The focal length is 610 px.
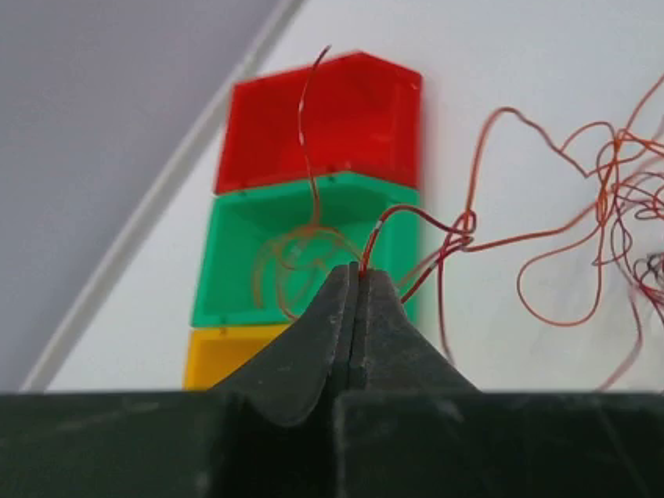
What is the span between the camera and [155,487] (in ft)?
0.11

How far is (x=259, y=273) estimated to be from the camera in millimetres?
580

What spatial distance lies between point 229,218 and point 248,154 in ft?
0.24

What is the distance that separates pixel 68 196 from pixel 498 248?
0.45 m

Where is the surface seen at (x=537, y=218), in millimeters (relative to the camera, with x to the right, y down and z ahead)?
(167, -25, 482)

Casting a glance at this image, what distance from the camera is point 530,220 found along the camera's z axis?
486 mm

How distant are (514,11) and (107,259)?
0.52 meters

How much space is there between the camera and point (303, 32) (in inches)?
27.22

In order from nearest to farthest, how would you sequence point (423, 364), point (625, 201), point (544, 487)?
point (544, 487)
point (423, 364)
point (625, 201)

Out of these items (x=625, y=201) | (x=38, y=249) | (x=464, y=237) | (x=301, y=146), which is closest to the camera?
(x=625, y=201)

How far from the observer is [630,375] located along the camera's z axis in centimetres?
41.3

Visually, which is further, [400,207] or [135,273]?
[135,273]

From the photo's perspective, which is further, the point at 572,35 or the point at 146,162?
the point at 146,162

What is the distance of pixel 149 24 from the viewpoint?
639mm

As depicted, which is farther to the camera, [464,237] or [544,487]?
[464,237]

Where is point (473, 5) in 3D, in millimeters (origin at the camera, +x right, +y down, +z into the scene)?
(140, -241, 583)

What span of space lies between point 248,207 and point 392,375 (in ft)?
1.57

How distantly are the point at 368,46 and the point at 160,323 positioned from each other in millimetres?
359

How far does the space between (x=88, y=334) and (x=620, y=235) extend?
55.2cm

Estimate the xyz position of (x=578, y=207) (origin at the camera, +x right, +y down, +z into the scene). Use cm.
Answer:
(19.5, -3.3, 46.8)

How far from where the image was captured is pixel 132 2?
2.018 feet

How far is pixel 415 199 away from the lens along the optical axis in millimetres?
513

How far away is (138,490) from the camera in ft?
0.11
